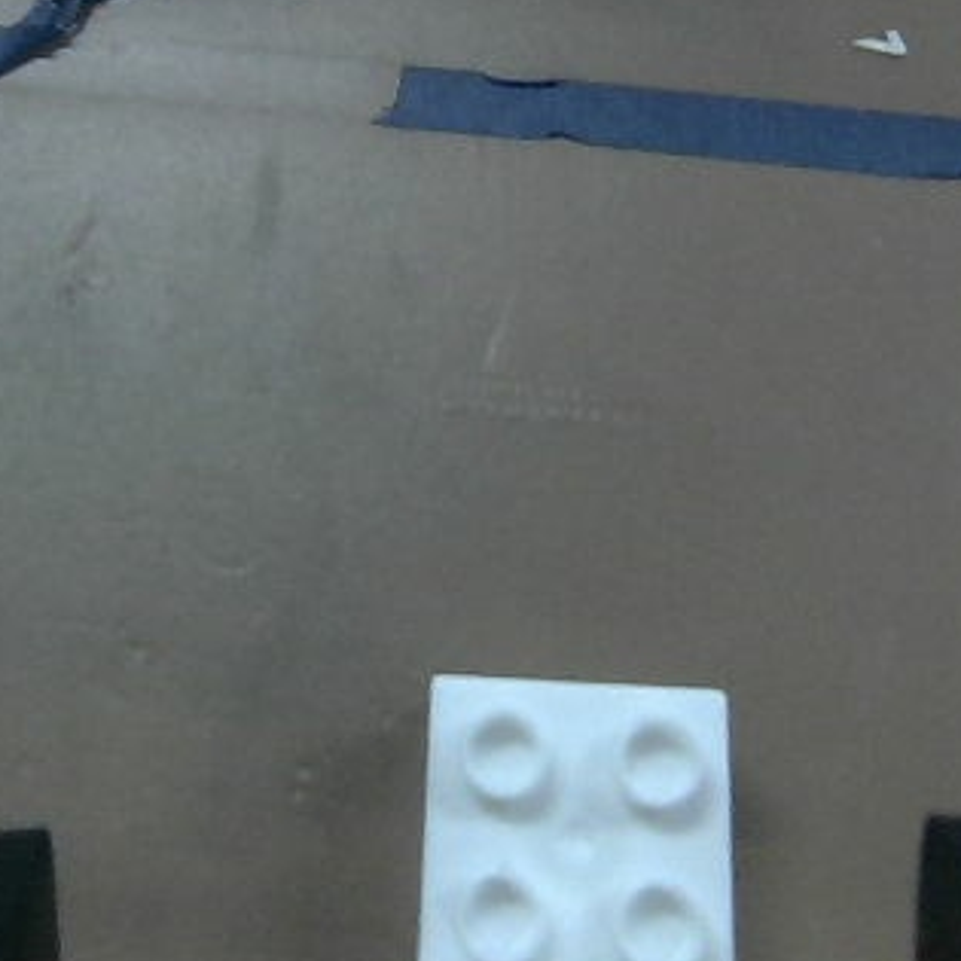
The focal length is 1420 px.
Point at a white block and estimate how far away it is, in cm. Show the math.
Location: (575, 806)
Opposite edges: (424, 836), (732, 853)
Size in the image = sqrt((732 - 424)**2 + (853 - 836)**2) = 308 px
Actual size ~ 3.2 cm
Depth = focal length * actual size / size in the image = 1420 * 3.2 / 308 = 14.8 cm
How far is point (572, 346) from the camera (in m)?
0.188
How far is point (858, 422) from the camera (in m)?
0.183
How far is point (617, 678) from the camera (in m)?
0.173
